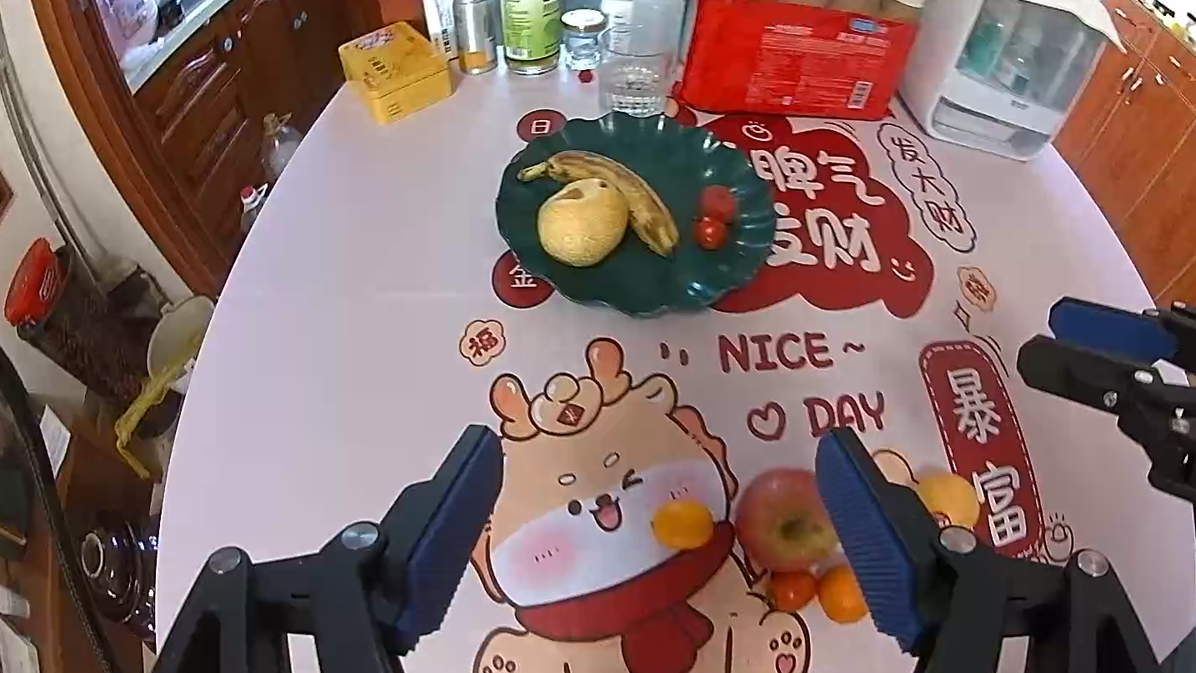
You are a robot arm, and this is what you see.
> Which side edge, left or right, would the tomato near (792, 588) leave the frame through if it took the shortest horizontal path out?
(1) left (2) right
(2) right
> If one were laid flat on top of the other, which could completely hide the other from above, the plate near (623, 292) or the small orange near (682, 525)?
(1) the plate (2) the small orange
(1) the plate
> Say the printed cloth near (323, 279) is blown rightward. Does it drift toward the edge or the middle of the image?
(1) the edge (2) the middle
(2) the middle
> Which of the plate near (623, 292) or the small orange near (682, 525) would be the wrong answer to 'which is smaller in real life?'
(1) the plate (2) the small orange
(1) the plate
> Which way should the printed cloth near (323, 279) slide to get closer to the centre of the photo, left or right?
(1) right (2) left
(1) right
